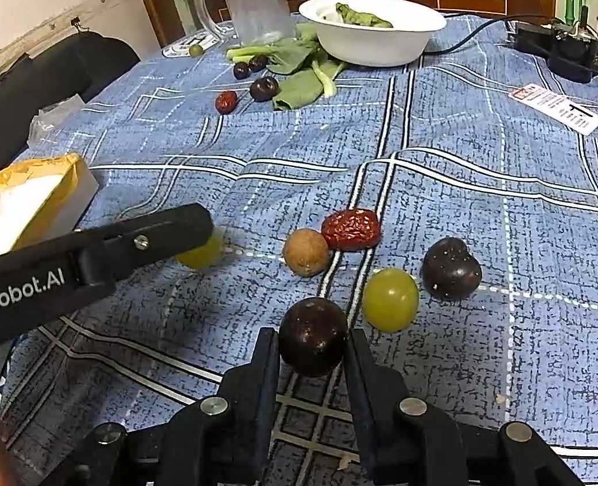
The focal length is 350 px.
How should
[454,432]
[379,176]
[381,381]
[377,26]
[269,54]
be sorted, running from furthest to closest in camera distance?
[269,54], [377,26], [379,176], [381,381], [454,432]

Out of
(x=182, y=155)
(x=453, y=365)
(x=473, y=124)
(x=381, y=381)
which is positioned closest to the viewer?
(x=381, y=381)

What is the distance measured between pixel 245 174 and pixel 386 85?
152 mm

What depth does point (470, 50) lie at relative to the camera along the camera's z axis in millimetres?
324

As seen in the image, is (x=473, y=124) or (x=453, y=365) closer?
(x=453, y=365)

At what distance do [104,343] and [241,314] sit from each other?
80 mm

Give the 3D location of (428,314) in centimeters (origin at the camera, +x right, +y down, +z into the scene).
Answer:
(5.6, 3.0, 14.1)

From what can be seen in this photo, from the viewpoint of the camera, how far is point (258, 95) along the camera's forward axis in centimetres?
30.7

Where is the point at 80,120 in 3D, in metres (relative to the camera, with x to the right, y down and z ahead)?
(-0.309, -0.173, 0.407)

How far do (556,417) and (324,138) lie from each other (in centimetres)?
21.4

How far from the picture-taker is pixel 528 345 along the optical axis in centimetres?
12.0

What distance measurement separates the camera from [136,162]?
0.279 m

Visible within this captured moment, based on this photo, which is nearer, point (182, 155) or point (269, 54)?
point (182, 155)

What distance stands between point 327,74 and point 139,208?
8.41 inches

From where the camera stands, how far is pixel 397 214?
18.4 cm

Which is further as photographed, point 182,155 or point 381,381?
point 182,155

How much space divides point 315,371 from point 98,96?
0.561 metres

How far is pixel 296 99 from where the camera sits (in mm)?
289

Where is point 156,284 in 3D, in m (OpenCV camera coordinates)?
(-0.078, 0.022, 0.181)

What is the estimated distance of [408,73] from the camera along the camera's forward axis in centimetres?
28.9

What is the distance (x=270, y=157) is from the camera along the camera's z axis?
0.237 meters

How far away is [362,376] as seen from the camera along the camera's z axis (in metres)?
0.092
